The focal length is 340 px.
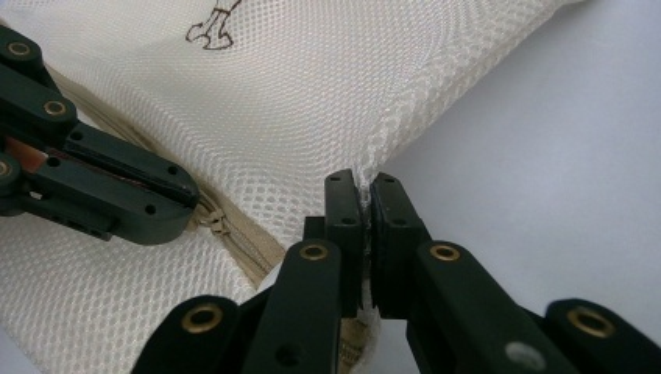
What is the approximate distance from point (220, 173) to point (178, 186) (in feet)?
0.083

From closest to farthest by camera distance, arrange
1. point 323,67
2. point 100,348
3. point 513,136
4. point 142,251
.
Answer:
point 100,348
point 142,251
point 513,136
point 323,67

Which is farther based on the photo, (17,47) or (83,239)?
(83,239)

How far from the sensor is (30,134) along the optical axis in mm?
105

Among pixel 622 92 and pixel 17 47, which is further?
pixel 622 92

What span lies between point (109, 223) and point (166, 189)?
19 millimetres

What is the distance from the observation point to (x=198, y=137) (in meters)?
0.151

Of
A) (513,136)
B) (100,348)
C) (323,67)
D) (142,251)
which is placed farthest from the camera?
(323,67)

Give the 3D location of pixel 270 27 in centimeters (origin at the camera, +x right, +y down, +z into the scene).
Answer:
(-3.6, -9.6, 20.3)

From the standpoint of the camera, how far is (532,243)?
131 millimetres

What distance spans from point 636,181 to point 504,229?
58mm

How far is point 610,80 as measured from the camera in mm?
163

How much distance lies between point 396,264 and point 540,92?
0.140 metres

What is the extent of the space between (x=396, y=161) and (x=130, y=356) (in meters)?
0.123

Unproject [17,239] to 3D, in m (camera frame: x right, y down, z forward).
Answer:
(-0.129, 0.022, 0.139)

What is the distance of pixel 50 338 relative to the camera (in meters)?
0.107

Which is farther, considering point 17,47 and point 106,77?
point 106,77

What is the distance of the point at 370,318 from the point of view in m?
0.084

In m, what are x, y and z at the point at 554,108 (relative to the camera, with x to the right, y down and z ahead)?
(0.106, -0.037, 0.159)

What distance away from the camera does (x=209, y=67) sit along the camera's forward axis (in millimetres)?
201

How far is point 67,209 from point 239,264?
0.180 feet

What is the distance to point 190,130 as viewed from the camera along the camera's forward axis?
15.6cm

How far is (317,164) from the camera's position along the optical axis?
0.144 metres
